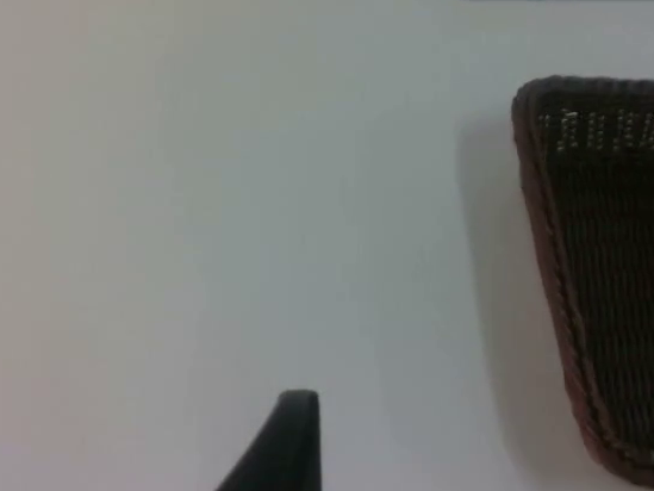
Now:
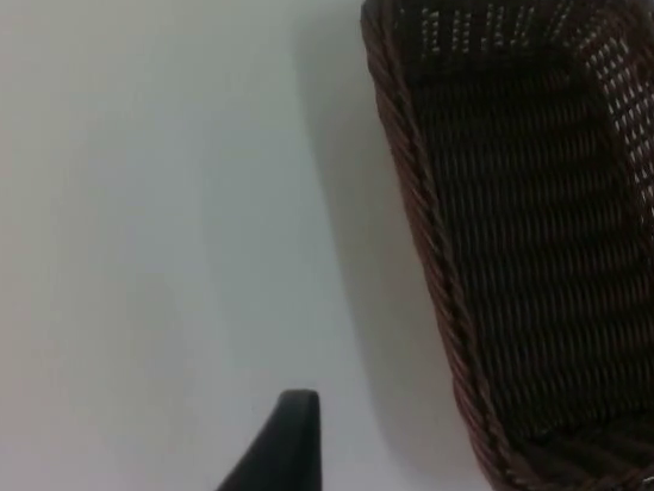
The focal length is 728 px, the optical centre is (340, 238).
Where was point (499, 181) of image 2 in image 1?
[623, 248]
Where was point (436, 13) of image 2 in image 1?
[574, 113]
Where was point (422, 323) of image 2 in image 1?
[544, 349]
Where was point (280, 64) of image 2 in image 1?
[444, 148]
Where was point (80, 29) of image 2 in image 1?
[300, 112]
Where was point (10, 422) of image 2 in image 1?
[210, 359]
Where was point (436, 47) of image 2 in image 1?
[574, 142]
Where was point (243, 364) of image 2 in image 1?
[389, 352]
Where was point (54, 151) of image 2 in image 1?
[270, 187]
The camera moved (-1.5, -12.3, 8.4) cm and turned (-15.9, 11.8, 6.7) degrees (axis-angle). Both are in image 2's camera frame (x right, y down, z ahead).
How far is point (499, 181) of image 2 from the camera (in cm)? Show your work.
Same point in image 1: (623, 248)
Lens distortion: small
Without the rotation = (623, 248) rotated by (15.9, -11.8, -6.7) degrees = (456, 22)
Shift in y = 22 - 181 = -159 px
Pixels from centre = 22 - 238 = -216 px
Depth = (focal length * move down - pixels from centre * move ahead) / shift = (728 * (-12.3) - (-216) * 8.4) / (-159) = (-8954.4 - (-1814.4)) / (-159) = -7140 / (-159) = 44.9 cm
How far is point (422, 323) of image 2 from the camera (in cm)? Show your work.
Same point in image 1: (544, 349)
Lens distortion: small
Without the rotation = (544, 349) rotated by (15.9, -11.8, -6.7) degrees = (388, 130)
Shift in y = 130 - 323 = -193 px
Pixels from centre = 130 - 238 = -108 px
Depth = (focal length * move down - pixels from centre * move ahead) / shift = (728 * (-12.3) - (-108) * 8.4) / (-193) = (-8954.4 - (-907.2)) / (-193) = -8047.2 / (-193) = 41.7 cm
